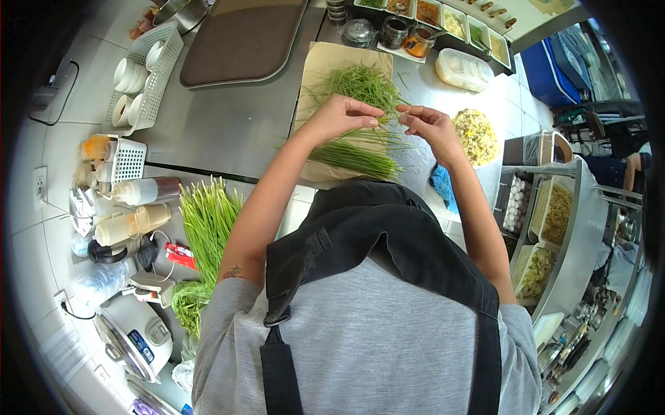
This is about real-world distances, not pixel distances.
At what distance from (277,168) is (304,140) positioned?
59 millimetres

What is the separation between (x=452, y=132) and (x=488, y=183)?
0.899 feet

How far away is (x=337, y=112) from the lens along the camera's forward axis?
0.984 ft

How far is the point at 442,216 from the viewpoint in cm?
47.0

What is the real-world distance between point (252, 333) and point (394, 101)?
497mm

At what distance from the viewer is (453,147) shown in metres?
0.279

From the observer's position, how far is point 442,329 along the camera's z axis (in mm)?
144

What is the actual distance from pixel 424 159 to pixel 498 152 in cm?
21.3

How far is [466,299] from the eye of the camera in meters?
0.156

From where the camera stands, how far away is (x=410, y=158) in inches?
17.68

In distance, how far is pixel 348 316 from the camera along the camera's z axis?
15.6cm

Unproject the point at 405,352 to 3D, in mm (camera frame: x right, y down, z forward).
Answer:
(56, 107, 137)

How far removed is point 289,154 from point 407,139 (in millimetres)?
285

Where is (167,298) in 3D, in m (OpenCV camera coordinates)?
(-0.530, 0.260, 0.488)

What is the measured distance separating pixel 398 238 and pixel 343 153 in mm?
276

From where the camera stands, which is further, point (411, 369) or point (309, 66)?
point (309, 66)

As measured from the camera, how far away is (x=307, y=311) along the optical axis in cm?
16.0

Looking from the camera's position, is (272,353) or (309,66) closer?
(272,353)

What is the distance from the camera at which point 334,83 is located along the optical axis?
412 millimetres

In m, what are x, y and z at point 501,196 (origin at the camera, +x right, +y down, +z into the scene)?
(0.929, -0.116, 0.908)

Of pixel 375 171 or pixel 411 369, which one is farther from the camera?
pixel 375 171
